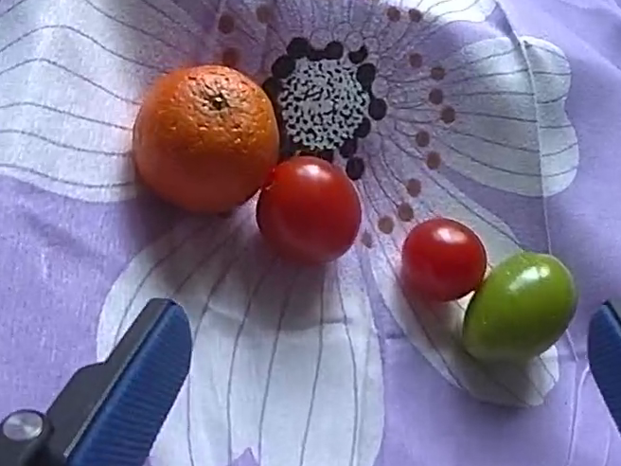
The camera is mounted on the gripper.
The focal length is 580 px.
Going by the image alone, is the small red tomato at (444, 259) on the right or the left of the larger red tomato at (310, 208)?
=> right
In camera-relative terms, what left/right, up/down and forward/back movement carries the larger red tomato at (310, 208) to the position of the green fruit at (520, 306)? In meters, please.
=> 0.063 to the right; 0.033 down; 0.015 forward
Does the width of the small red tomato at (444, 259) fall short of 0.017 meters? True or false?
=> False.
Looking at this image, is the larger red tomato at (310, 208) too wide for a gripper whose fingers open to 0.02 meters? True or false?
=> True.
